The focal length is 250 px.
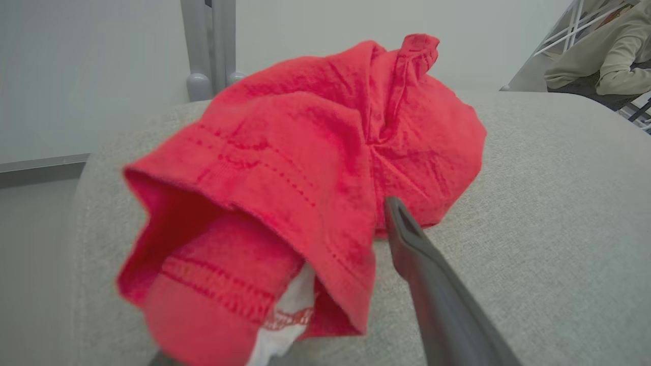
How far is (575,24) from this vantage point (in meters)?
1.558

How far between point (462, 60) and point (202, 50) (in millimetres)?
677

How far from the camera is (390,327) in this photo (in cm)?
12.5

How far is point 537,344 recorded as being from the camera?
0.404 feet

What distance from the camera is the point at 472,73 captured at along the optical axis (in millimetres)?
748

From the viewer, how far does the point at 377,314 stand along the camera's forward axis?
12.8cm

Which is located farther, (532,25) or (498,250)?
(532,25)

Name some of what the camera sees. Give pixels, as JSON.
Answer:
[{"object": "person", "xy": [599, 65]}]

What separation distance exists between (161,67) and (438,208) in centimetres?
52.4

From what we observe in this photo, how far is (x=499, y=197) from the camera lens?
19.5 centimetres

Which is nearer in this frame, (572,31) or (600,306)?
(600,306)

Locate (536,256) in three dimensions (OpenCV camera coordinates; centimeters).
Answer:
(13.9, 3.6, 16.0)

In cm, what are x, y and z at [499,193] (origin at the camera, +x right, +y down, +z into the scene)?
(13.9, -0.7, 19.8)

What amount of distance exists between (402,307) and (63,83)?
59.9 cm

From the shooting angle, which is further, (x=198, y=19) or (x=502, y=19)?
(x=502, y=19)

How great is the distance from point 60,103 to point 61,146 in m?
0.098

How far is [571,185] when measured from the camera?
0.222m

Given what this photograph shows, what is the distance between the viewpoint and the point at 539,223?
0.181 m
